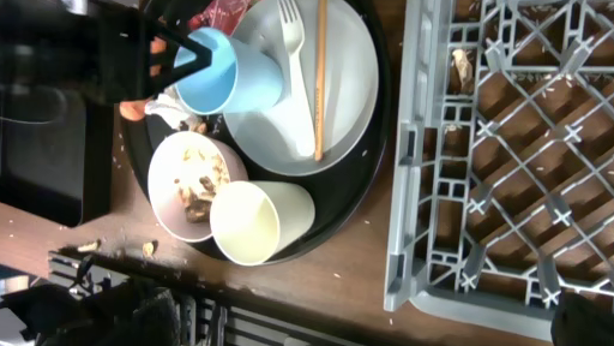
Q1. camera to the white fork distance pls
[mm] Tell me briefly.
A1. Its depth is about 407mm.

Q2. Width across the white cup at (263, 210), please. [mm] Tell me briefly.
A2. My estimate is 99mm.

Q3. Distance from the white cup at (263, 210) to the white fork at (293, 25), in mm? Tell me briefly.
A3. Around 194mm.

